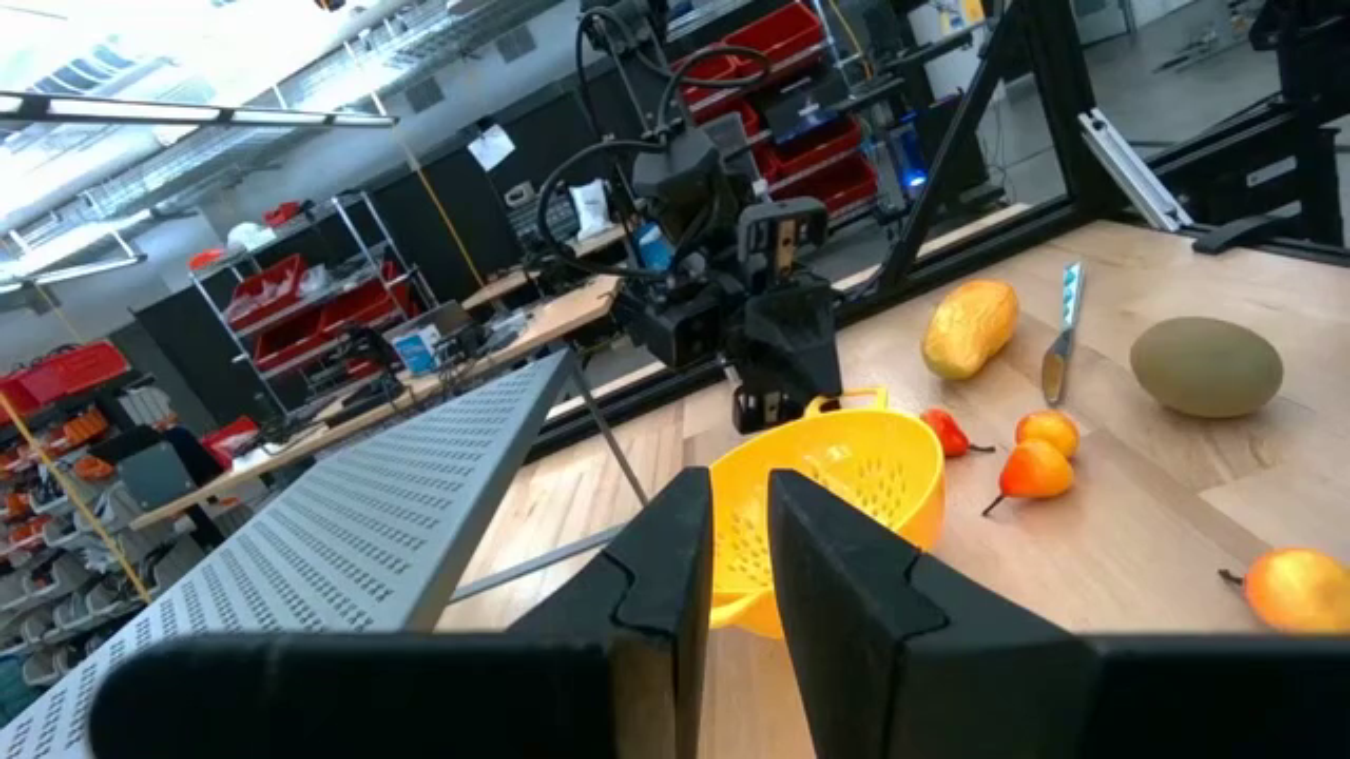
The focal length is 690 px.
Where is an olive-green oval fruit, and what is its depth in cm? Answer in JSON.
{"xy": [1207, 365], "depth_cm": 34.7}
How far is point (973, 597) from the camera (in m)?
0.07
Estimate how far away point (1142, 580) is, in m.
0.29
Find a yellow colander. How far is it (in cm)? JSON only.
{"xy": [865, 450], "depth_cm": 38.8}
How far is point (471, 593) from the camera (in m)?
0.57
